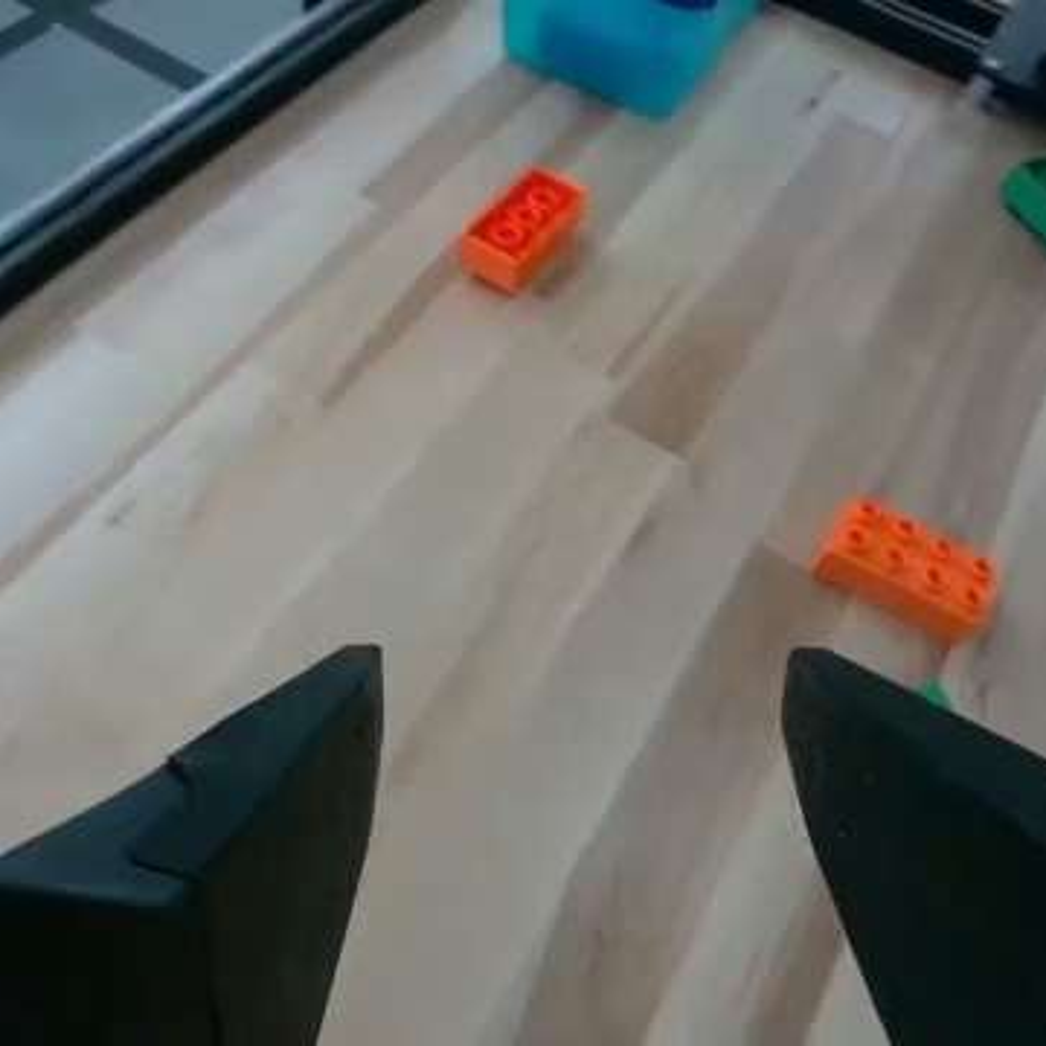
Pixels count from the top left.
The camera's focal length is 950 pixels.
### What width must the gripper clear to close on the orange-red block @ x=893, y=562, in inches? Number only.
1.4

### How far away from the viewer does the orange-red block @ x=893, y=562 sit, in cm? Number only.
36.1

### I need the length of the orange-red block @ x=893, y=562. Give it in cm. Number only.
6.5

